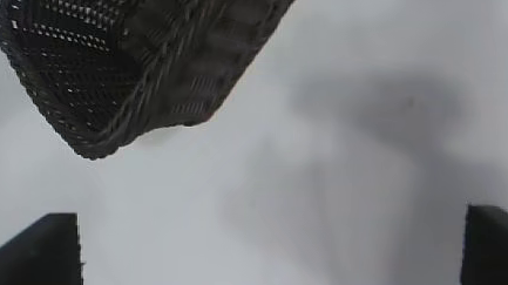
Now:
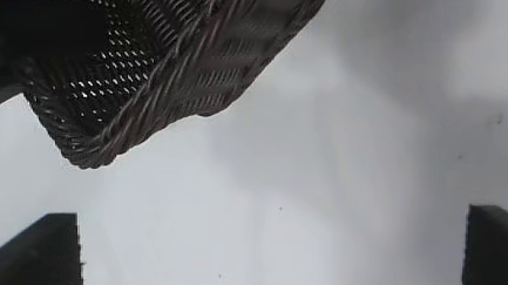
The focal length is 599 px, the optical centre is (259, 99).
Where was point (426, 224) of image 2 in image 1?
[375, 178]
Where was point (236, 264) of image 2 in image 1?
[225, 246]
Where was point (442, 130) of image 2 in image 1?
[380, 103]
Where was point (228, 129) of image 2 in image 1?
[210, 135]
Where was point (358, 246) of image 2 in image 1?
[324, 208]
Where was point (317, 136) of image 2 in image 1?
[284, 127]
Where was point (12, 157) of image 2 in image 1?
[19, 199]
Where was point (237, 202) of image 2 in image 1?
[223, 194]
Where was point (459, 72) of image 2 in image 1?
[388, 57]
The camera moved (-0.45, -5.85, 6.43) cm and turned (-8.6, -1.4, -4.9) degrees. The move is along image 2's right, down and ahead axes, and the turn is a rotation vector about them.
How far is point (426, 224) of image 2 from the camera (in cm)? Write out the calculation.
Match in image 1: (375, 178)
Lens distortion: small
With the camera's turn undone = (375, 178) rotated by (8.6, 1.4, 4.9) degrees = (386, 98)
Shift in y = 98 - 224 = -126 px
Pixels from centre = 98 - 99 = -1 px
Depth = (focal length * move down - pixels from centre * move ahead) / shift = (599 * (-5.85) - (-1) * 6.43) / (-126) = (-3504.15 - (-6.43)) / (-126) = -3497.72 / (-126) = 27.8 cm
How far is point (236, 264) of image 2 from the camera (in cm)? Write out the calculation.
Match in image 1: (225, 246)
Lens distortion: small
With the camera's turn undone = (225, 246) rotated by (8.6, 1.4, 4.9) degrees = (232, 151)
Shift in y = 151 - 264 = -113 px
Pixels from centre = 151 - 99 = 52 px
Depth = (focal length * move down - pixels from centre * move ahead) / shift = (599 * (-5.85) - 52 * 6.43) / (-113) = (-3504.15 - 334.36) / (-113) = -3838.51 / (-113) = 34.0 cm
